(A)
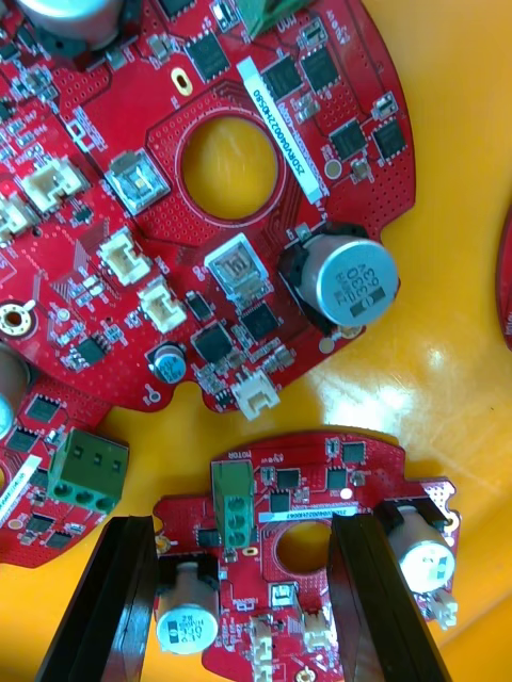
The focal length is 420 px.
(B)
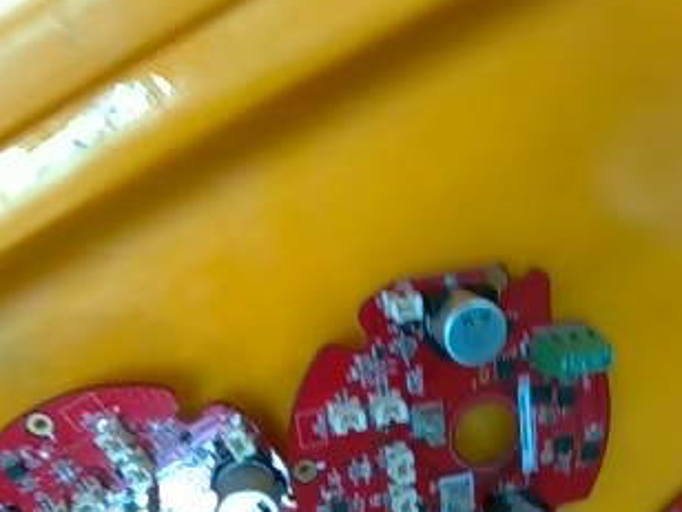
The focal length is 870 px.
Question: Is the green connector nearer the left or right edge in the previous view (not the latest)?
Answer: left

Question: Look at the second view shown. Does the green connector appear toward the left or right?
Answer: right

